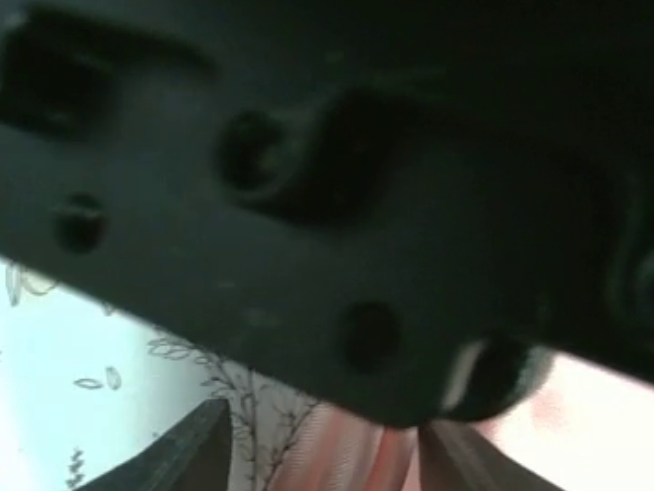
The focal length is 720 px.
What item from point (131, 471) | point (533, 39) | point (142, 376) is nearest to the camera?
point (533, 39)

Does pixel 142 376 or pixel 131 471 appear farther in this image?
pixel 142 376

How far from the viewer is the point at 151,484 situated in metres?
0.095

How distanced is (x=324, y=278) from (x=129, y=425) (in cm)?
12.8

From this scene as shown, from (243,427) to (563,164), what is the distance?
133mm

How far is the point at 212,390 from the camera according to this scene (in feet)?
0.501

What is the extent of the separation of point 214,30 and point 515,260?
19 mm

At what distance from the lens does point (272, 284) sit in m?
0.039

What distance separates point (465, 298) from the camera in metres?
0.035

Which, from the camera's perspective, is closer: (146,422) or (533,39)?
(533,39)

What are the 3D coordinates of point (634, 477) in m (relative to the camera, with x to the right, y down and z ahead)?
(0.070, 0.053, 0.160)

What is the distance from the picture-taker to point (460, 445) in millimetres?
112

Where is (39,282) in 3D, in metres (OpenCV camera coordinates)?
(-0.059, 0.008, 0.148)

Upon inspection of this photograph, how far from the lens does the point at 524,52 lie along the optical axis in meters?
0.031

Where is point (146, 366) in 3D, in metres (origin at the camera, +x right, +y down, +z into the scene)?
(-0.038, 0.026, 0.151)

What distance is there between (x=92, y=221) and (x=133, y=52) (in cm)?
1.0

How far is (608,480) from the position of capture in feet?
0.523

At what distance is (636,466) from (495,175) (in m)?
0.150

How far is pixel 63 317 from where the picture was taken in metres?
0.149

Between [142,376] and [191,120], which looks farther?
[142,376]

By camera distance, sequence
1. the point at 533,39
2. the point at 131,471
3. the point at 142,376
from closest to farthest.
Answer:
the point at 533,39 → the point at 131,471 → the point at 142,376

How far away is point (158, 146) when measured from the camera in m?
0.041
